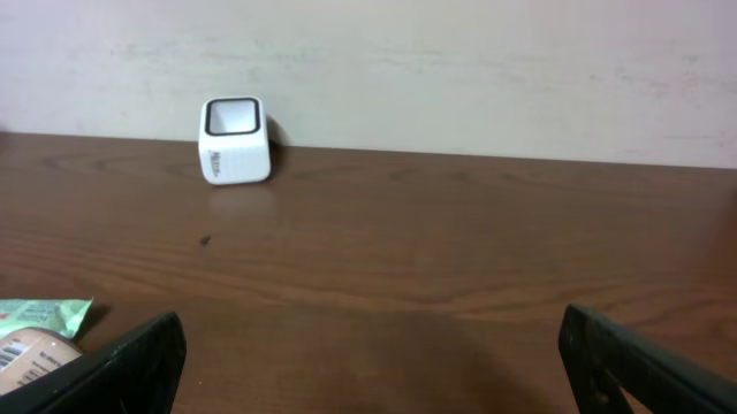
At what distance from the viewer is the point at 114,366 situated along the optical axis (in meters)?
0.070

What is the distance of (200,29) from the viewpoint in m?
0.531

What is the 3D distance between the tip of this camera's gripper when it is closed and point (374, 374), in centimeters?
19.2

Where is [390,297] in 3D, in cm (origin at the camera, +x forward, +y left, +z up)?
(33.2, -2.3, -8.2)

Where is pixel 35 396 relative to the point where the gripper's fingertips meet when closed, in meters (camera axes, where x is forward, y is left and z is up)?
(-0.037, 0.051, 0.005)

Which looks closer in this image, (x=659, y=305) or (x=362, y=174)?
(x=659, y=305)

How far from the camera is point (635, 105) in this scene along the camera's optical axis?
53.7 cm

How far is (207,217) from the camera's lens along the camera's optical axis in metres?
0.433

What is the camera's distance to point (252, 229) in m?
0.416

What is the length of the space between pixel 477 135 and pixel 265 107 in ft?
1.095

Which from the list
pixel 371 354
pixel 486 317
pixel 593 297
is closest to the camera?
pixel 371 354

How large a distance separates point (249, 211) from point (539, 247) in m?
0.331

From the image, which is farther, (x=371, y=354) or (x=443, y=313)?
(x=443, y=313)

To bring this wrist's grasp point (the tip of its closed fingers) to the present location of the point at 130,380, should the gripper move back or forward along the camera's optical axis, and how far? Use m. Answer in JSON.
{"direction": "back", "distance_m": 0.020}

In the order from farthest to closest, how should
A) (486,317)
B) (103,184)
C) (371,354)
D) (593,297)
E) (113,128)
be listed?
(113,128), (103,184), (593,297), (486,317), (371,354)

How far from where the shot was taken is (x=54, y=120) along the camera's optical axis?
627 mm

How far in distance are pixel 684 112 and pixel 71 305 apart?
0.765m

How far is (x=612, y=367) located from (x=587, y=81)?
0.561m

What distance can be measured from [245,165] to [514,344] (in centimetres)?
37.4

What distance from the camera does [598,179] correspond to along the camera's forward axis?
1.768ft

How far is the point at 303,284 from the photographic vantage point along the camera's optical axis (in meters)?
0.343

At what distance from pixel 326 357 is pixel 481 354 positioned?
0.117 metres

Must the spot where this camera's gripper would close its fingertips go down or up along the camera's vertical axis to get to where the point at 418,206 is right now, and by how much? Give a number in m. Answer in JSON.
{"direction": "up", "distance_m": 0.034}

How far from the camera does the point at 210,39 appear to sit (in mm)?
537

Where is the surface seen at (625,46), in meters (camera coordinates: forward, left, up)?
(0.497, -0.350, 0.214)

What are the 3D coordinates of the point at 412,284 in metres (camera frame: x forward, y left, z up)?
(0.346, -0.044, -0.073)
